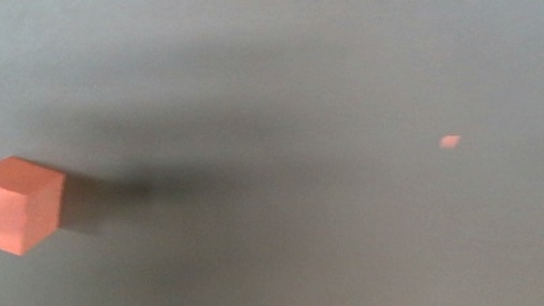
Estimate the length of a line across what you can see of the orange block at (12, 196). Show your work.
True span ~ 8.9 cm
Opposite edges: (6, 250), (17, 158)
Span in the image = sqrt((17 - 6)**2 + (250 - 158)**2) = 93 px
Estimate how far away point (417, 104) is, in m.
0.445
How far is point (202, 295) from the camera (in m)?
0.542
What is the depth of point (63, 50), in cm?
48.5
